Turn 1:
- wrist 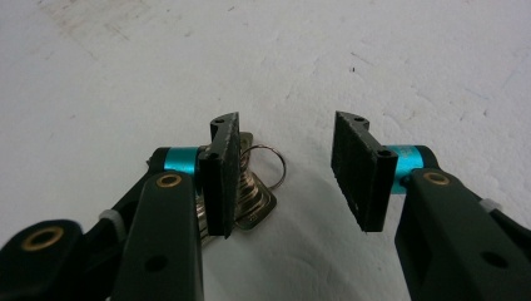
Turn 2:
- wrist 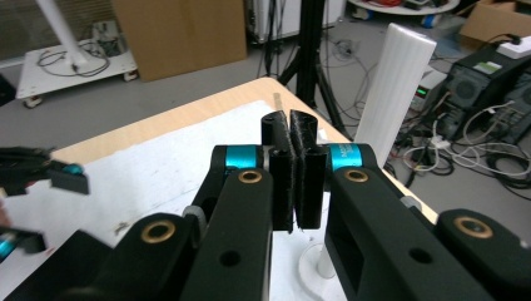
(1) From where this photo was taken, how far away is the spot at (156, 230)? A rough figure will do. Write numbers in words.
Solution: sixty millimetres
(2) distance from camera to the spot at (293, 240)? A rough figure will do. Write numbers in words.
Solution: three hundred twenty millimetres
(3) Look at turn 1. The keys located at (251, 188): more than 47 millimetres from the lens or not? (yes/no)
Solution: yes
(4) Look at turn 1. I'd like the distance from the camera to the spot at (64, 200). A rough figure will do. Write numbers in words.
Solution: one hundred twenty-six millimetres
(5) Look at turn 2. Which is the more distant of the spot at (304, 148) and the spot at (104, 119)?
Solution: the spot at (104, 119)
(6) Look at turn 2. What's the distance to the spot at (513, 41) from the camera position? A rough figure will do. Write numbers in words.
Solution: one thousand one hundred seventy-five millimetres
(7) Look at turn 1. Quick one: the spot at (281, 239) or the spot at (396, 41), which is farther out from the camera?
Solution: the spot at (396, 41)
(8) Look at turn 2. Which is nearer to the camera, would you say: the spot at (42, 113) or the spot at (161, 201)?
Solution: the spot at (161, 201)
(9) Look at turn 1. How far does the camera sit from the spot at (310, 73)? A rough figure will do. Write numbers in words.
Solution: one hundred forty millimetres
